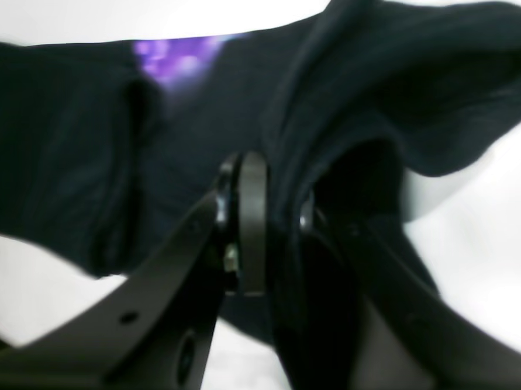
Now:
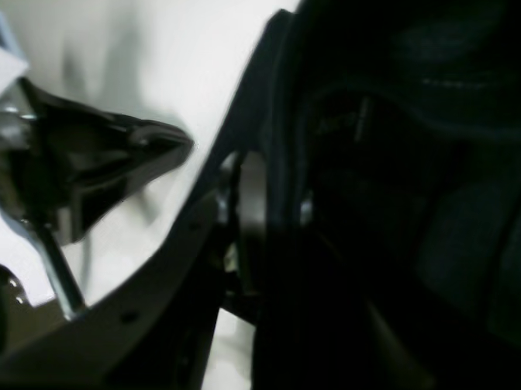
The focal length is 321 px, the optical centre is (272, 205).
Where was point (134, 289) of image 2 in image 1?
on the gripper
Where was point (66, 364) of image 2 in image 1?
on the gripper
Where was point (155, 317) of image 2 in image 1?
on the gripper
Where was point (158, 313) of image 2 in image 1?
on the gripper
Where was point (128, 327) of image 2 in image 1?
on the gripper
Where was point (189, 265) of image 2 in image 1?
on the gripper
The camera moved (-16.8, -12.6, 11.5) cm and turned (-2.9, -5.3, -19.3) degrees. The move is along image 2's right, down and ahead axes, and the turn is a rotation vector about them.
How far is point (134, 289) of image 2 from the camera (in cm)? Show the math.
Same point in image 1: it moves with the camera, so can't triangulate
Depth by eye ≈ 6.4 cm
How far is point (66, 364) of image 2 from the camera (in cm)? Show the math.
Same point in image 1: it moves with the camera, so can't triangulate
Depth by eye ≈ 4.6 cm
